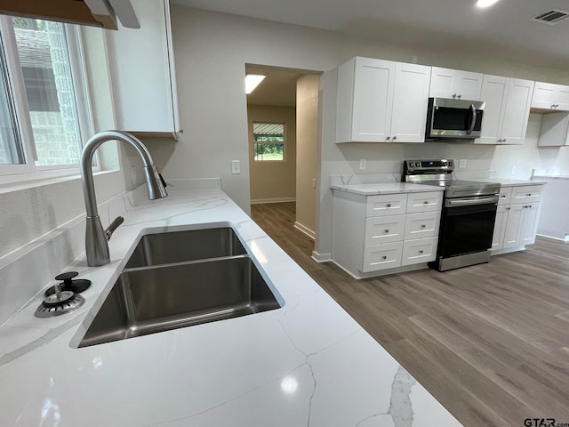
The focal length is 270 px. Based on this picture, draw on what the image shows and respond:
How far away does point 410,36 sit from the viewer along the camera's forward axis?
9.26 ft

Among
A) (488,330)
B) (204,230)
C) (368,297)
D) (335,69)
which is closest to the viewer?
(204,230)

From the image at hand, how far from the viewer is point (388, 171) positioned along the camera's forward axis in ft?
10.5

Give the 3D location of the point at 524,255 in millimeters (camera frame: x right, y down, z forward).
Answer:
(3011, 531, 3336)

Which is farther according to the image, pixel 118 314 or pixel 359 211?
pixel 359 211

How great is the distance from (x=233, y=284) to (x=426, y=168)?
303cm

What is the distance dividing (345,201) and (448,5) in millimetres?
1886

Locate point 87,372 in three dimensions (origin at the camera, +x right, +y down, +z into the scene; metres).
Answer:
(-0.31, 0.25, 0.42)

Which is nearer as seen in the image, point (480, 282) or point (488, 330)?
point (488, 330)

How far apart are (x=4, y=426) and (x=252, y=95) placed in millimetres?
5808

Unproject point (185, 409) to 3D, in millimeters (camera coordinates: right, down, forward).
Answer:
(-131, 259, 350)

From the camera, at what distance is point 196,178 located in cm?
248

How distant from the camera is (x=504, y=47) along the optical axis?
313 cm

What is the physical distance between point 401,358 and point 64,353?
174 centimetres

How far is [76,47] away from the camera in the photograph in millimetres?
1427

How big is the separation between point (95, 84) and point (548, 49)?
4720 mm

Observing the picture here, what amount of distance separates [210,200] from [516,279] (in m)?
3.08

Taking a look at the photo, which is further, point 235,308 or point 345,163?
point 345,163

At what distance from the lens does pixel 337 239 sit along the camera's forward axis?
120 inches

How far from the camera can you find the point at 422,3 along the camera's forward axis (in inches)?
86.9

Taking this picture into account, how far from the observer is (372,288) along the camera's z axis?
251 centimetres

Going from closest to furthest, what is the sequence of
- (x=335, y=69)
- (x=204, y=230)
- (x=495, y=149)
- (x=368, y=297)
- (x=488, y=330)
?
(x=204, y=230) → (x=488, y=330) → (x=368, y=297) → (x=335, y=69) → (x=495, y=149)

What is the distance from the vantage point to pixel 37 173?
0.96 m
